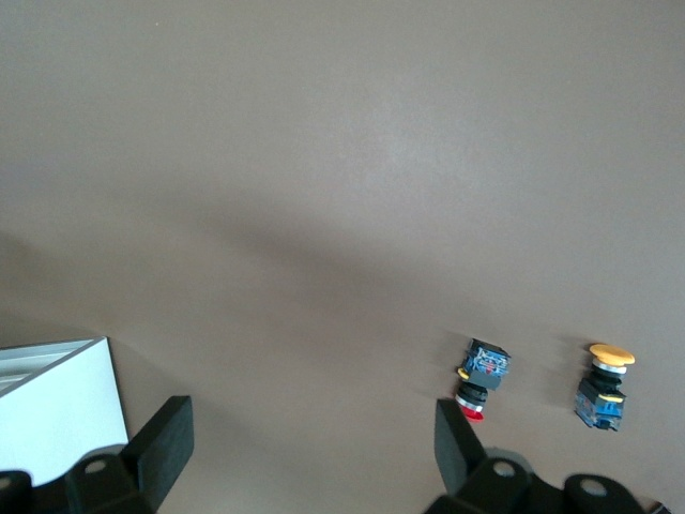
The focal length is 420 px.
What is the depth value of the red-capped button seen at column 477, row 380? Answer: I'd estimate 41.4 cm.
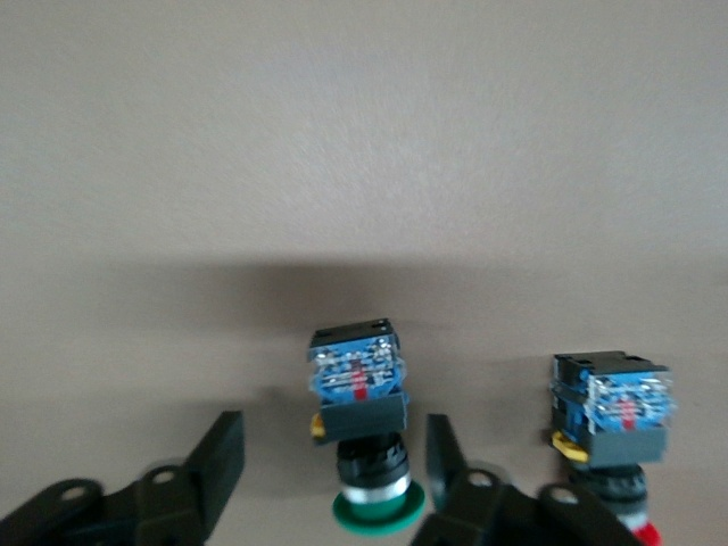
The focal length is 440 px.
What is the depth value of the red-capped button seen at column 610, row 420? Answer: I'd estimate 17.2 cm.
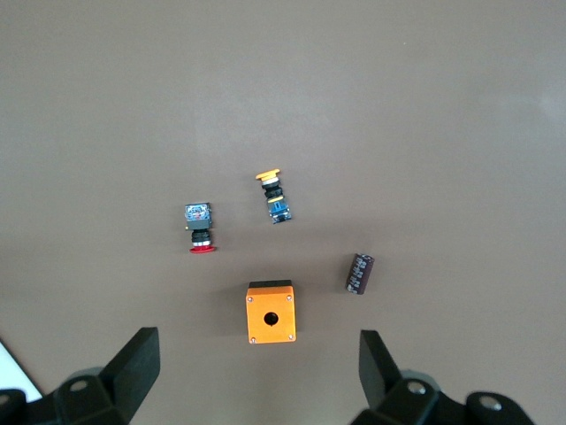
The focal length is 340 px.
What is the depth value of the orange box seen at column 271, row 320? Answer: I'd estimate 52.4 cm.
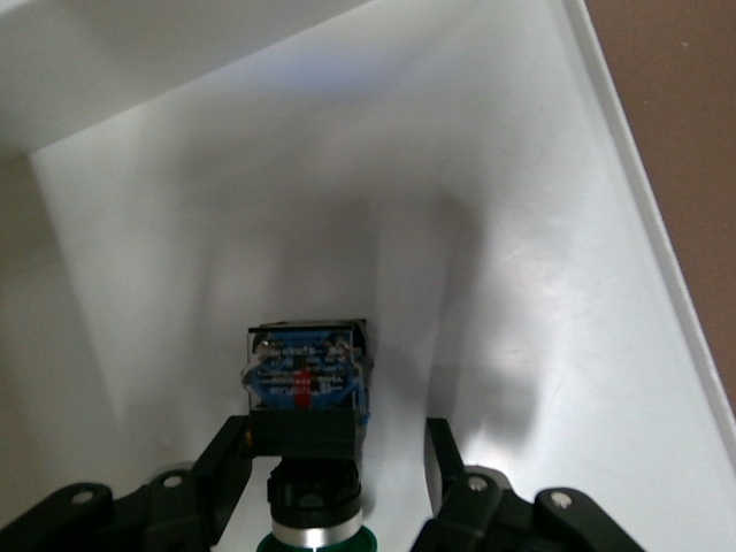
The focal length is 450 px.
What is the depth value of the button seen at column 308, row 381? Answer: I'd estimate 13.3 cm.
